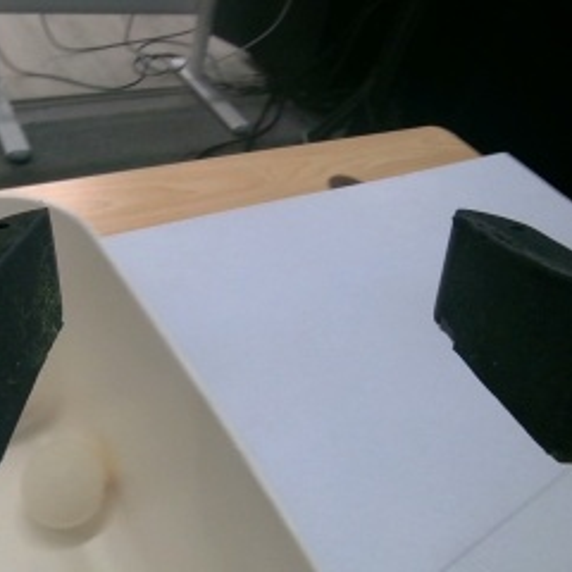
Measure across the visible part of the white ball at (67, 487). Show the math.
Physical size ≈ 5.1 cm
Opposite edges: (67, 427), (67, 530)
Size in pixels = 530 - 427 = 103 px
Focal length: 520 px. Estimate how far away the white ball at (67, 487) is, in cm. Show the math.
Depth = focal length · physical size / size in pixels = 520 · 5.1 / 103 = 25.7 cm
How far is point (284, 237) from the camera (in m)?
0.450
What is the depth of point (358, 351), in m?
0.375
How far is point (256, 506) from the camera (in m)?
0.139
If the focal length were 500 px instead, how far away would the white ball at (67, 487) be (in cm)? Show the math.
Depth = focal length · physical size / size in pixels = 500 · 5.1 / 103 = 24.8 cm
